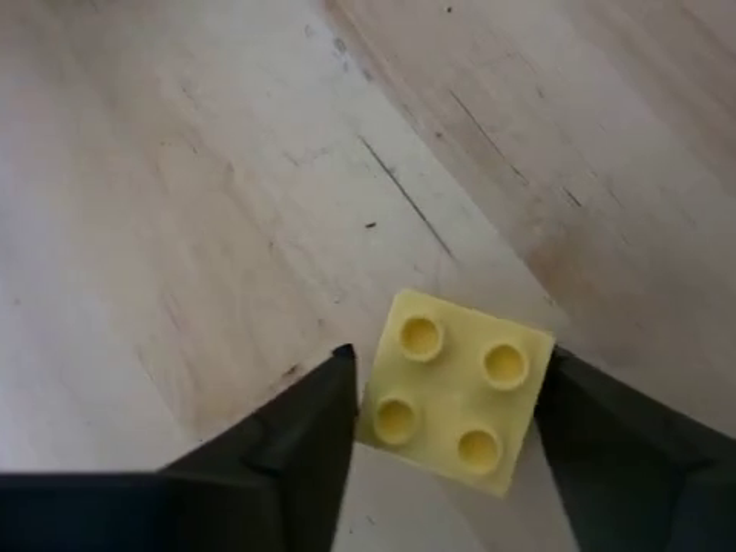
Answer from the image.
How wide does the yellow brick seen at column 456, row 390 measure?
Options: 4.8 cm | 2.9 cm
2.9 cm
Range to the yellow brick seen at column 456, row 390?
Options: 8.7 cm | 12.5 cm | 6.1 cm | 4.3 cm
8.7 cm
